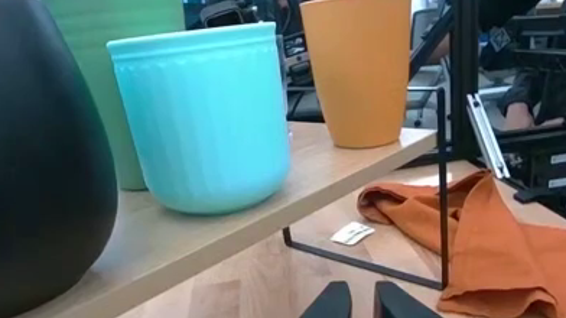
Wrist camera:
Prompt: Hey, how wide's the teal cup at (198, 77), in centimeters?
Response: approx. 7.7 cm

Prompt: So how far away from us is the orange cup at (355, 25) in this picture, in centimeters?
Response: approx. 31.0 cm

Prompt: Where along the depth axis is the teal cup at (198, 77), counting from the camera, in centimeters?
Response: approx. 21.5 cm

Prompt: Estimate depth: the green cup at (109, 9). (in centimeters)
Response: approx. 25.7 cm

